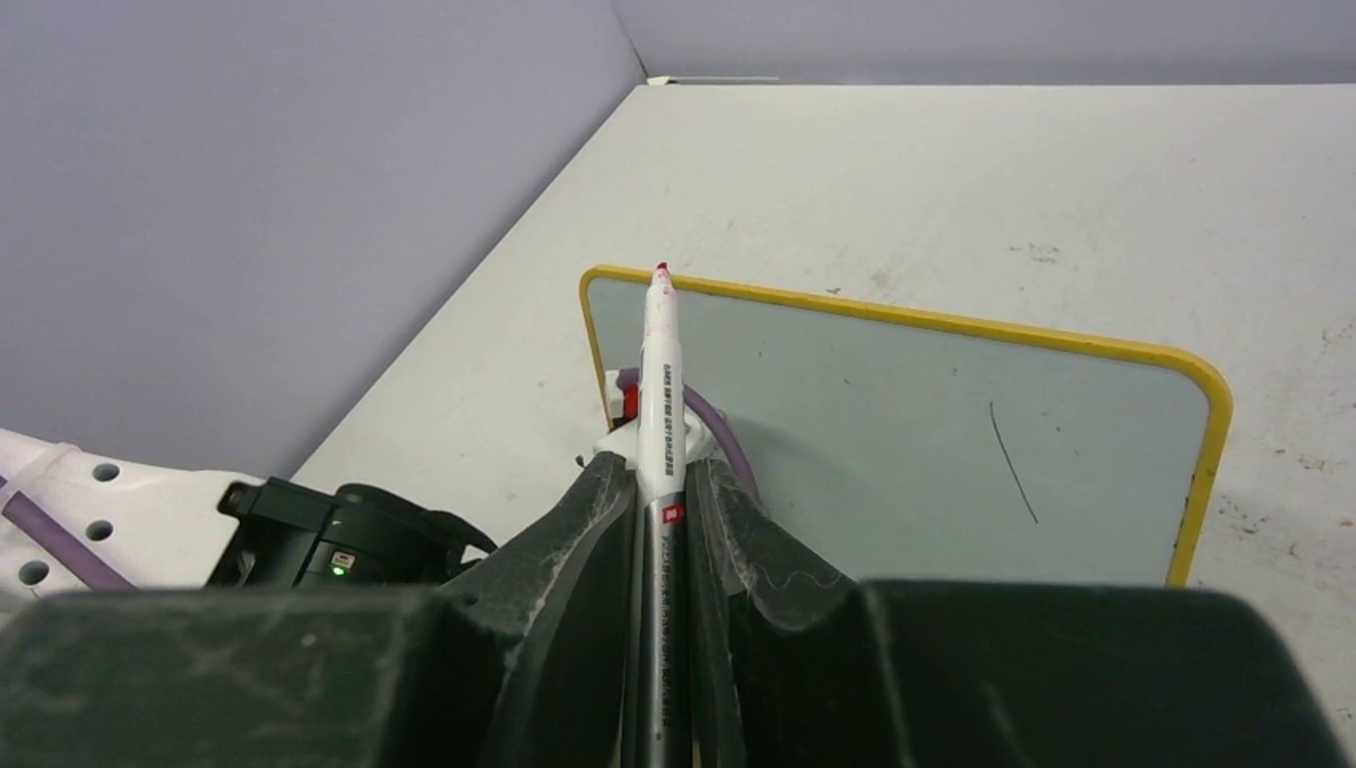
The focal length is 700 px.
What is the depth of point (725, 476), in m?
0.126
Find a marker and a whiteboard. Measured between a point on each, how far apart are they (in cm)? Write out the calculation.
Marker: at (656, 732), depth ≈ 9.5 cm
Whiteboard: at (976, 448), depth ≈ 26.7 cm
Gap across the image ≈ 12.2 cm
Depth gap = 26.7 − 9.5 = 17.2 cm
Straight-line distance = √(gap across the image² + depth gap²) = √(12.2² + 17.2²) = 21.1 cm
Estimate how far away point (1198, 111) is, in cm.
54.4
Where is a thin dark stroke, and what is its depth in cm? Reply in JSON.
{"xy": [1024, 500], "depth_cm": 26.6}
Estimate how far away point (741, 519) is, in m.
0.103
